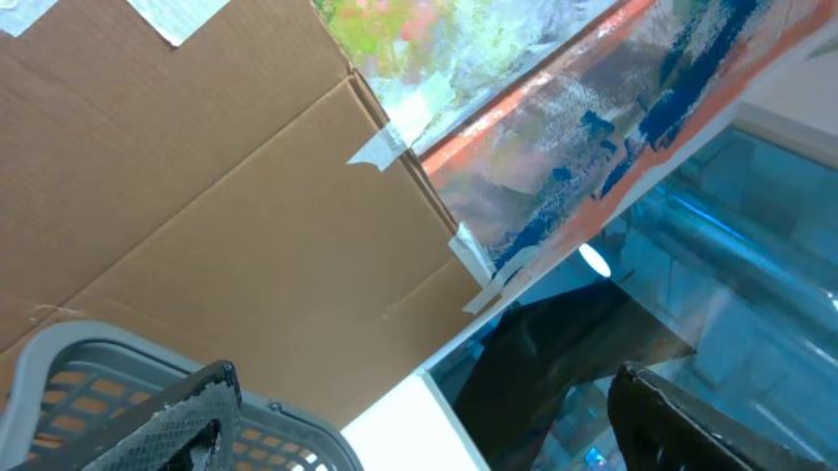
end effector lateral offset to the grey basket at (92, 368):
left: 28.2 cm
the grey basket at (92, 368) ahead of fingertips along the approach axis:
20.2 cm
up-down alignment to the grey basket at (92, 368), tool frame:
down: 18.8 cm
